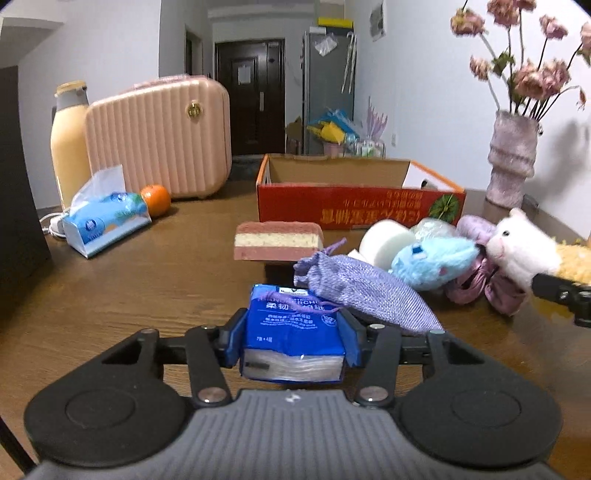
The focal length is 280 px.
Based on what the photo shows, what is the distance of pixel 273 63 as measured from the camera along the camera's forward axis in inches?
155.63

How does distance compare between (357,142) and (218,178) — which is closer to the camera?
(218,178)

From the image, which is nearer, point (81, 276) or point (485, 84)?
point (81, 276)

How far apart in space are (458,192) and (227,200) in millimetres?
419

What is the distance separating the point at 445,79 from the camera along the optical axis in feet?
3.436

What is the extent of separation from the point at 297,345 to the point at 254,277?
0.189 metres

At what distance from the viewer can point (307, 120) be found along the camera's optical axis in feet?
9.385

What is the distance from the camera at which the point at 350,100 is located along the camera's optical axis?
2762 millimetres

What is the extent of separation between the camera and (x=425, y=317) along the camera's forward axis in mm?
209

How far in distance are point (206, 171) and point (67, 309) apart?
35.4 centimetres

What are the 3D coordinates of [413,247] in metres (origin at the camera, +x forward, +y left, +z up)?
(0.227, -0.105, -0.001)

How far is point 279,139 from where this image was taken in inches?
183.07

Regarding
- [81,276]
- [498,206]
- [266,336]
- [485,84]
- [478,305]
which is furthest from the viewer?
[485,84]

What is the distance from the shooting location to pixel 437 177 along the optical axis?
473 mm

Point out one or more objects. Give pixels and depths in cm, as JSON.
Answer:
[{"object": "blue tissue pack", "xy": [292, 332], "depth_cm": 12.9}, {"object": "dark door", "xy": [255, 96], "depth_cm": 423.8}, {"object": "tissue box", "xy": [105, 223], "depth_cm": 34.5}, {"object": "white foam roll", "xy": [384, 240], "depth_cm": 27.4}, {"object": "blue plush", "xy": [432, 262], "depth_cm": 21.8}]

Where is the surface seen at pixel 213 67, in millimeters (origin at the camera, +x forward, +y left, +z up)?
(3855, 1378, 3062)

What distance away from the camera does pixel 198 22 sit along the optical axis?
111.72 inches

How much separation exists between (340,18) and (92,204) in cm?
388.7
